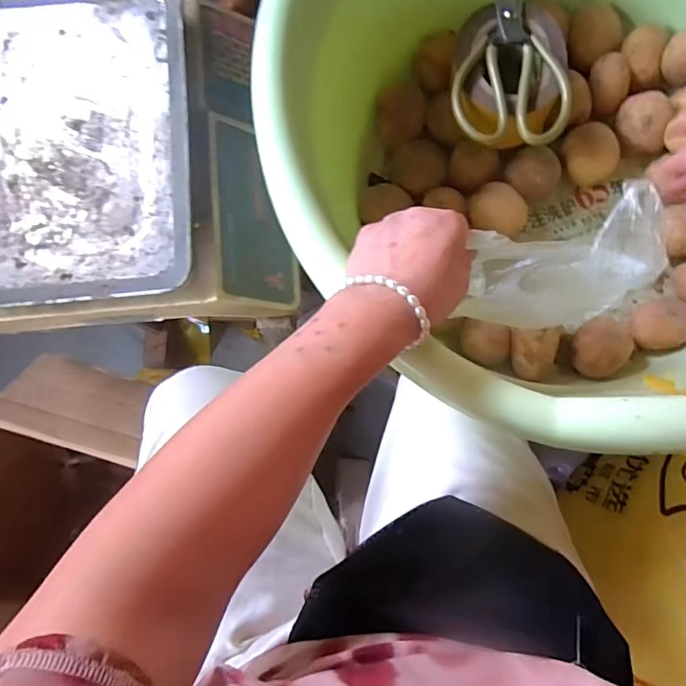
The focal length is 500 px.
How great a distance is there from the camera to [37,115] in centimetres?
54.2

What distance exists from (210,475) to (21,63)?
0.514 metres

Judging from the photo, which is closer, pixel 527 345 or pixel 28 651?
pixel 28 651

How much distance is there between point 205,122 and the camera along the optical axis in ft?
1.747

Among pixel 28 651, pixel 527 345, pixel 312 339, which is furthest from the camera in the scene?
pixel 527 345

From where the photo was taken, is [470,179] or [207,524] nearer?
[207,524]

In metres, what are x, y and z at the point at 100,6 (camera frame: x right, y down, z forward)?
(-0.231, -0.328, 0.544)

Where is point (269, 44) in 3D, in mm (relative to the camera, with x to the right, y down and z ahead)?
(-52, -226, 403)

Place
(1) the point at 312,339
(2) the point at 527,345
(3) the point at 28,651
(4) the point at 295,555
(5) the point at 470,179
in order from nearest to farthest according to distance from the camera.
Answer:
(3) the point at 28,651, (1) the point at 312,339, (4) the point at 295,555, (2) the point at 527,345, (5) the point at 470,179

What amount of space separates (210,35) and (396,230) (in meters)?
0.376

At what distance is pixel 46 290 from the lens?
507 millimetres

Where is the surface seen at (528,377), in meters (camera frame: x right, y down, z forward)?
(0.195, 0.037, 0.493)

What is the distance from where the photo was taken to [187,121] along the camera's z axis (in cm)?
50.7

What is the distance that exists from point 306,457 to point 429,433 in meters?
0.223

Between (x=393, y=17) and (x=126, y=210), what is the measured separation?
13.07 inches

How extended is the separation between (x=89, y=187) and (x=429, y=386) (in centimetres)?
39.0

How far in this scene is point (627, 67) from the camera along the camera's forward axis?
53.5 cm

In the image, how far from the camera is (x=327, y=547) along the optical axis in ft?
1.450

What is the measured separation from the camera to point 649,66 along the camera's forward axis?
54.6cm

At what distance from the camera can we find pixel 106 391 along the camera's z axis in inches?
25.30

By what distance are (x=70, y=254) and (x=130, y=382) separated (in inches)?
7.65

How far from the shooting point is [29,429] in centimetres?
65.4

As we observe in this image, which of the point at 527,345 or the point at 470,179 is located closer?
the point at 527,345
